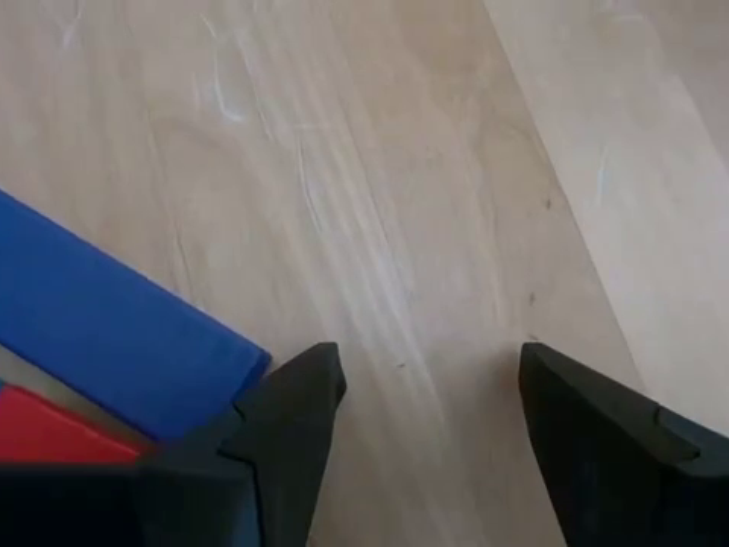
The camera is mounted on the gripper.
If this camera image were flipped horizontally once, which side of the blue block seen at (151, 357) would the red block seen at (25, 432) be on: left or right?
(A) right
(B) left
A
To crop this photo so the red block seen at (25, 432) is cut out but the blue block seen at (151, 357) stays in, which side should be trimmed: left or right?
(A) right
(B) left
B
